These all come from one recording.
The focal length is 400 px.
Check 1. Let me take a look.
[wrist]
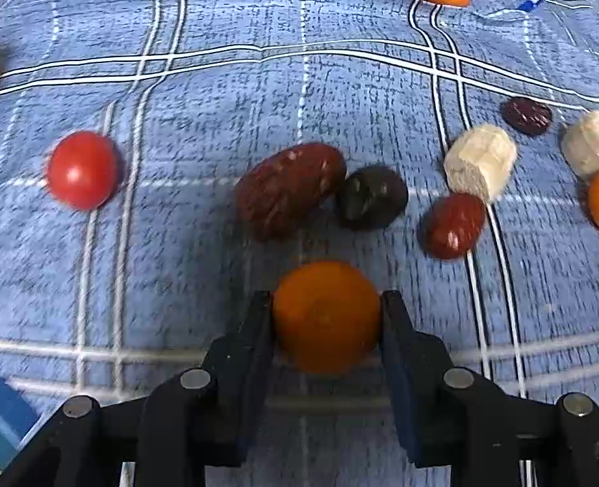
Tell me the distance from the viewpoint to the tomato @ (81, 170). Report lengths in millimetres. approx. 131mm
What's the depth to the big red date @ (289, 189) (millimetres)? approx. 135mm
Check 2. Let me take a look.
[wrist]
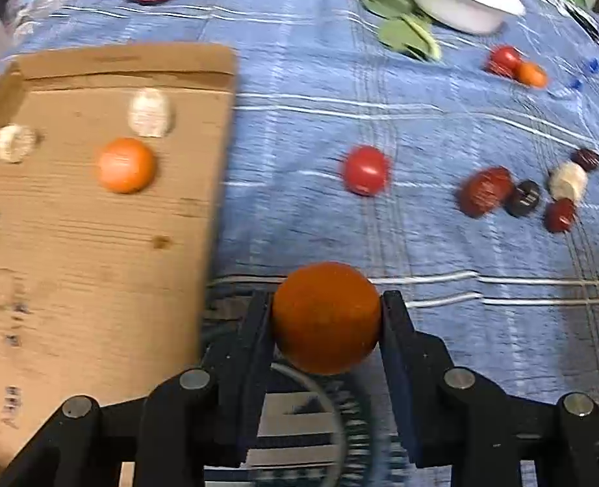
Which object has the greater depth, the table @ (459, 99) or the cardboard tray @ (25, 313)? the table
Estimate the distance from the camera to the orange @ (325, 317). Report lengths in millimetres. approx. 106mm
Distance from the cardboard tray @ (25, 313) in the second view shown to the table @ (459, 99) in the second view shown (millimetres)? approx. 353mm
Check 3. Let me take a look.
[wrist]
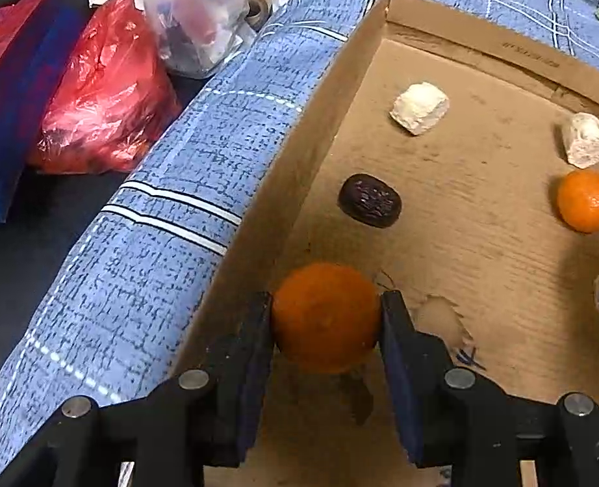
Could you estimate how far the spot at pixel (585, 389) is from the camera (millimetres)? approx. 141mm
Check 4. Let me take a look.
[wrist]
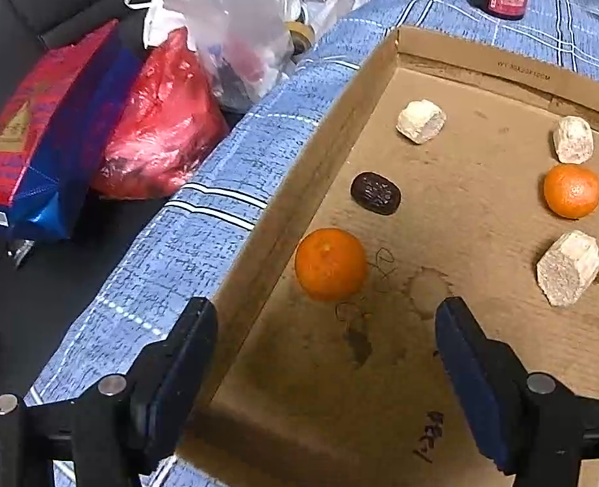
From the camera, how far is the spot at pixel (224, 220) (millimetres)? approx. 211mm
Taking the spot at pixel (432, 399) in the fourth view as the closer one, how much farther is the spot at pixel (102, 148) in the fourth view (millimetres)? approx. 392mm
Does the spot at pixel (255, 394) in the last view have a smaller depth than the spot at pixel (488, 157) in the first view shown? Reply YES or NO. NO
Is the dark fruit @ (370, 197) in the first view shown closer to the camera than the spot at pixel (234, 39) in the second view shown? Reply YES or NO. YES
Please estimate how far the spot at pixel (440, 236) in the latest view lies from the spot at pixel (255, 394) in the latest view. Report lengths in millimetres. approx. 123mm
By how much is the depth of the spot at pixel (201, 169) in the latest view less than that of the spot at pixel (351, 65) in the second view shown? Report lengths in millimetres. 66mm
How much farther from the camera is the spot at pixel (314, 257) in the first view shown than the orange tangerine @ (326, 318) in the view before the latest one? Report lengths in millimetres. 43mm
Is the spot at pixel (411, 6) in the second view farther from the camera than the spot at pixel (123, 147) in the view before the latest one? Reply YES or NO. NO
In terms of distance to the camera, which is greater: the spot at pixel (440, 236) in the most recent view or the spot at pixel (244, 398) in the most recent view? the spot at pixel (440, 236) in the most recent view
